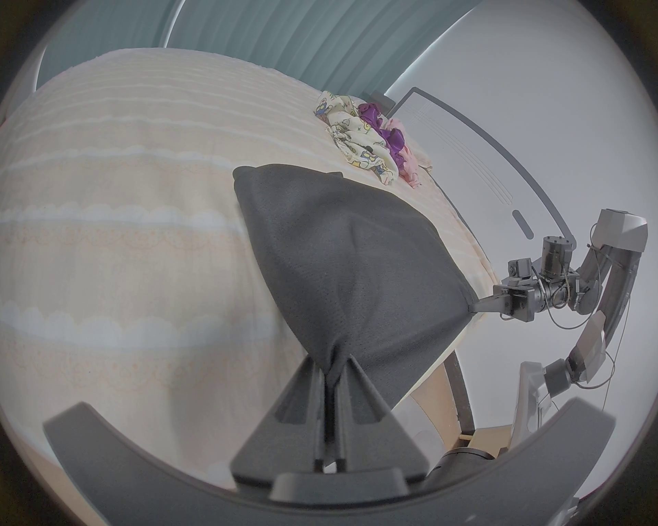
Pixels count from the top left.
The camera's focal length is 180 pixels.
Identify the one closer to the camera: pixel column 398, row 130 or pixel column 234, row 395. Pixel column 234, row 395.
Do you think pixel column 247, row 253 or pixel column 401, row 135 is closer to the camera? Pixel column 247, row 253.
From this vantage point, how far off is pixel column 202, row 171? 4.8 in.
